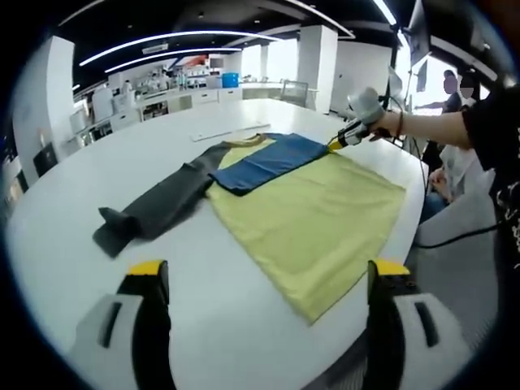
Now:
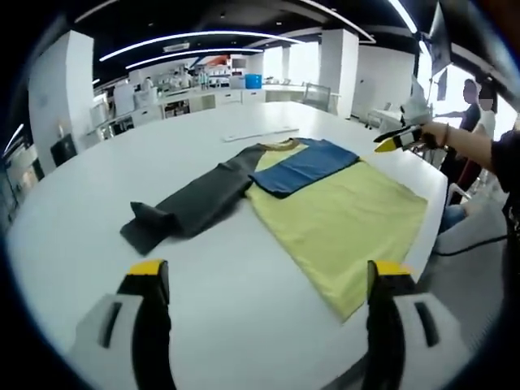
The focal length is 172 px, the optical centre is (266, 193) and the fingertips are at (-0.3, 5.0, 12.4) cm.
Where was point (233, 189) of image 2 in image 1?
[193, 189]
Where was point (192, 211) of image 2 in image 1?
[153, 213]
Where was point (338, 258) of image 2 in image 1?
[303, 256]
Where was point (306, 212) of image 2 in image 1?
[268, 208]
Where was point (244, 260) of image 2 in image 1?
[202, 261]
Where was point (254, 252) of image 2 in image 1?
[212, 252]
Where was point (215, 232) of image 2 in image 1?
[176, 234]
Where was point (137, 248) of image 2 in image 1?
[108, 252]
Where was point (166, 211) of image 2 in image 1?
[129, 215]
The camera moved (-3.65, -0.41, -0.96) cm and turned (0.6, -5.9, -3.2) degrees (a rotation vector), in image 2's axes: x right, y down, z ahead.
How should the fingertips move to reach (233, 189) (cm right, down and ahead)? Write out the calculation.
Same point in image 1: (193, 189)
Lens distortion: too large to triangulate
Estimated depth ≈ 30.1 cm
Right of the camera ≈ -5.9 cm
Down from the camera ≈ -0.6 cm
Offset = (right, down, depth) − fingertips = (-5.9, -0.6, 30.1) − (-0.3, 5.0, 12.4) = (-5.6, -5.6, 17.7) cm
Is that point where the fingertips would close? no
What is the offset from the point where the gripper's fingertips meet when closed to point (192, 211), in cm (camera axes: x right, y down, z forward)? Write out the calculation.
Same point in image 1: (153, 213)
Lens distortion: too large to triangulate
Estimated depth ≈ 25.7 cm
Right of the camera ≈ -12.0 cm
Down from the camera ≈ 3.0 cm
Offset = (right, down, depth) − fingertips = (-12.0, 3.0, 25.7) − (-0.3, 5.0, 12.4) = (-11.7, -2.0, 13.3) cm
Is that point where the fingertips would close? no
